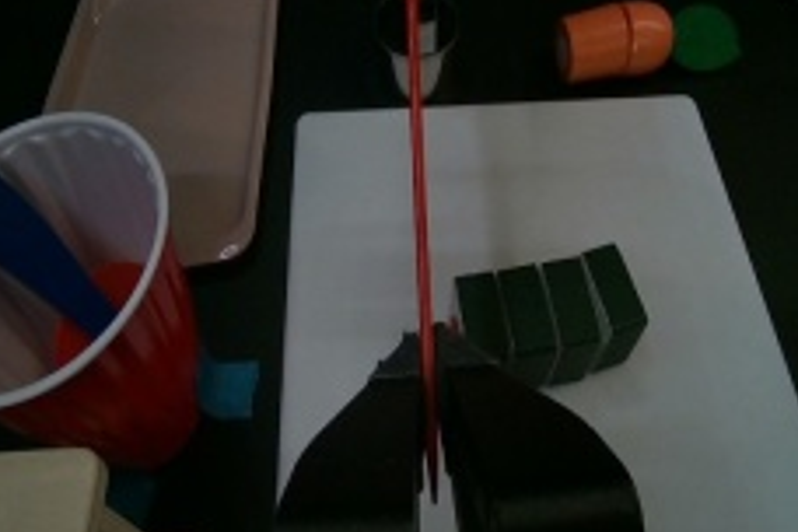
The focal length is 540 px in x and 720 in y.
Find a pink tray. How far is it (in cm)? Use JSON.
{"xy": [176, 47], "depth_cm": 37.2}
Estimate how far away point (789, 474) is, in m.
0.252
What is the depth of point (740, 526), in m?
0.243
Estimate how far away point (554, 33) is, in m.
0.374
